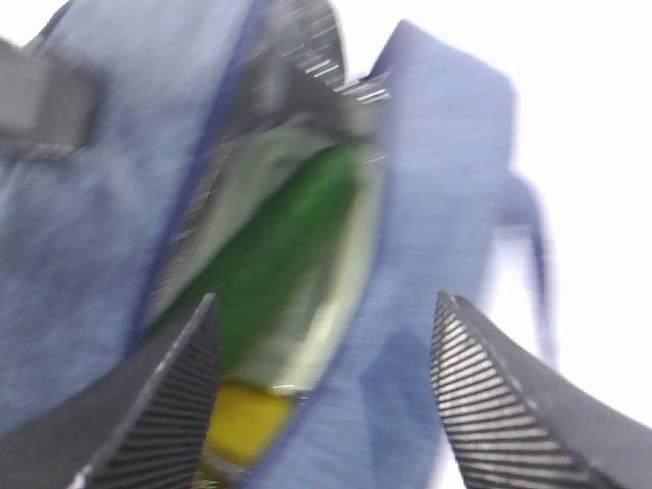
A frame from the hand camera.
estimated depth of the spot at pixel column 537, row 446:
2.7 inches.
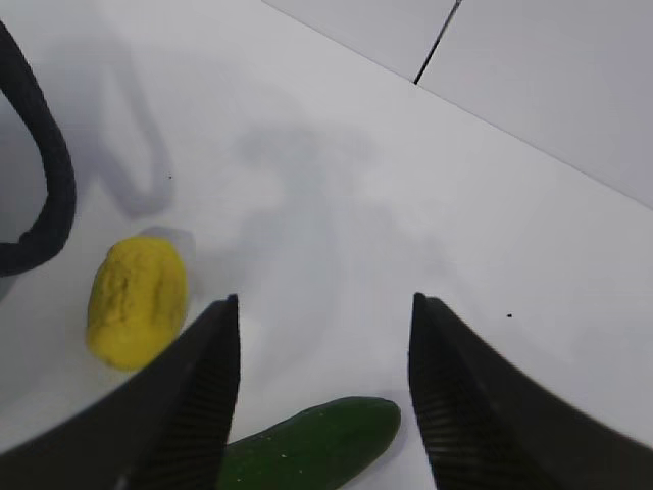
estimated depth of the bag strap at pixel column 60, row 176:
7.5 inches.
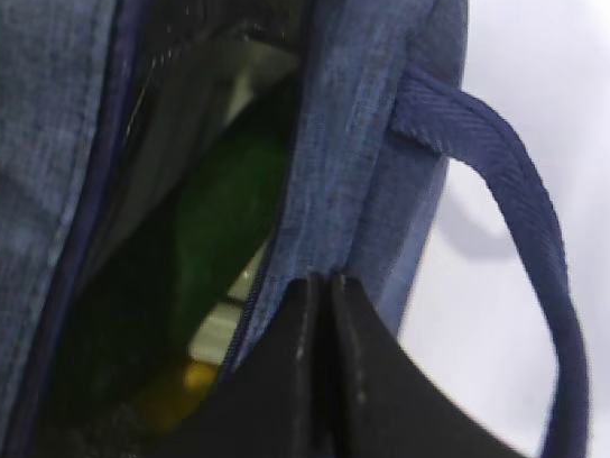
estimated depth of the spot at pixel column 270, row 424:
2.8 inches.
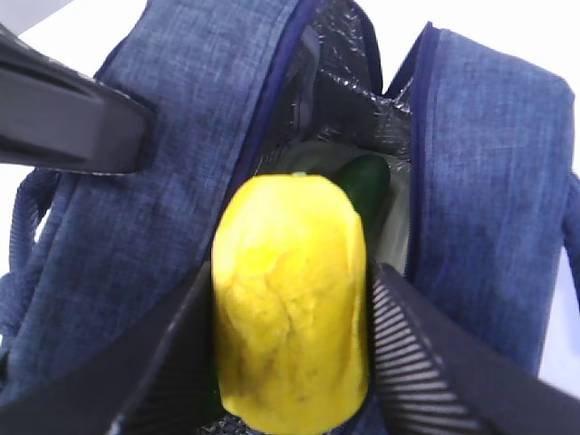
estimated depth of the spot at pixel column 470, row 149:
5.8 inches.
